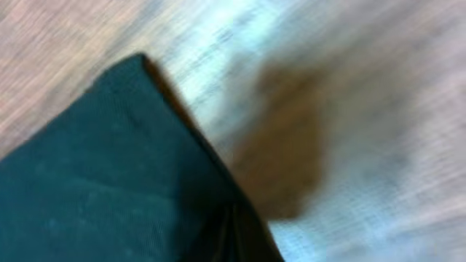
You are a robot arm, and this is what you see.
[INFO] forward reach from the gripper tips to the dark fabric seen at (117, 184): 0.5 inches
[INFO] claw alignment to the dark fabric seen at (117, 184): Left by 2.0 inches / up by 0.2 inches
